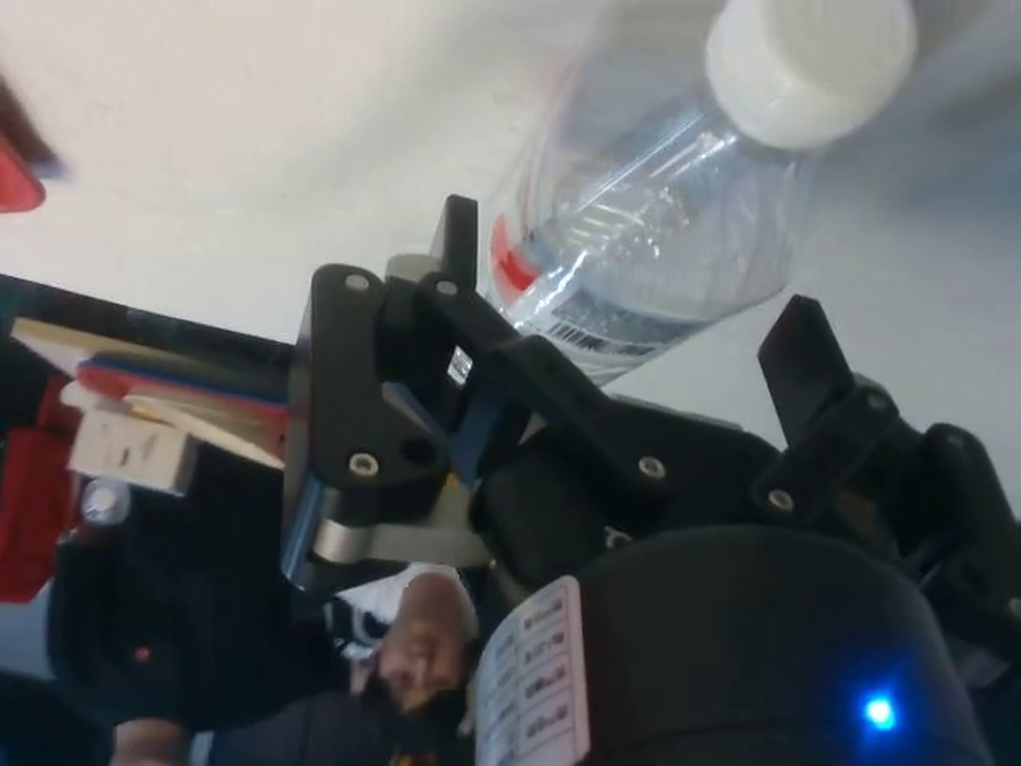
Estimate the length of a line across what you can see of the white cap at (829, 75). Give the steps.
Physical size ≈ 3.3 cm
Edges: (707, 75), (906, 75)
Size in the image = 906 - 707 = 199 px
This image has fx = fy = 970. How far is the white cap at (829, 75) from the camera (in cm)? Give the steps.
Depth = focal length × physical size / size in the image = 970 × 3.3 / 199 = 16.1 cm
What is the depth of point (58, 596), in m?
1.72
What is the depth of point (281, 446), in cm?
129.2
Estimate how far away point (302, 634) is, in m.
2.07
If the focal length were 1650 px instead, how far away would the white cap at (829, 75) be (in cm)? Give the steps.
Depth = focal length × physical size / size in the image = 1650 × 3.3 / 199 = 27.4 cm
